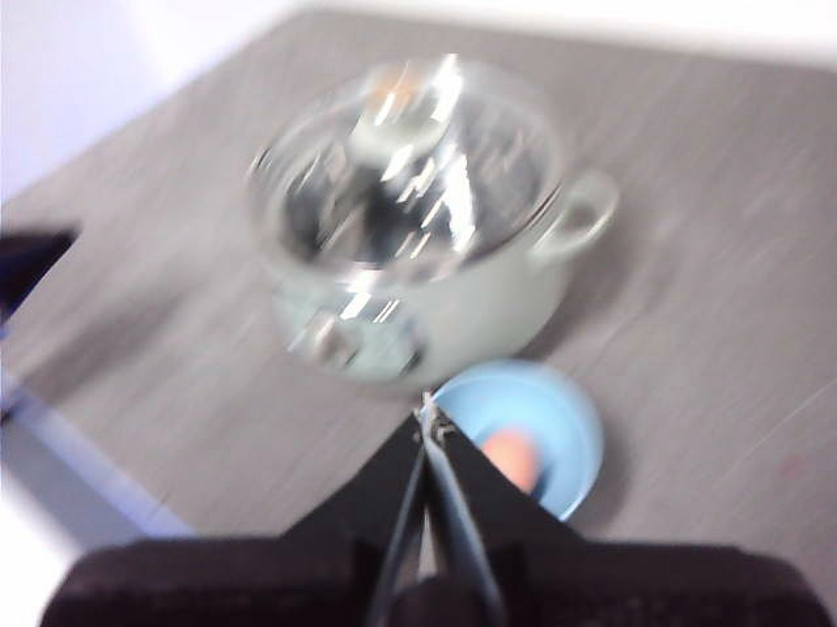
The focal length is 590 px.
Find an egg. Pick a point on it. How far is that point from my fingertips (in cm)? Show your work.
Where the fingertips would meet: pixel (428, 425), depth ≈ 13.4 cm
Egg: pixel (509, 459), depth ≈ 38.2 cm
Forward = object depth - fingertip depth = 38.2 - 13.4 = 24.8 cm
Right of the fingertips ≈ 5.2 cm
Down from the fingertips ≈ 7.0 cm
Total distance = √(forward² + right² + down²) = √(24.8² + 5.2² + 7.0²) = 26.3 cm
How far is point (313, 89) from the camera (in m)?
0.826
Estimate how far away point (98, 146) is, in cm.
81.9
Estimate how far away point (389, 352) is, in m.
0.397
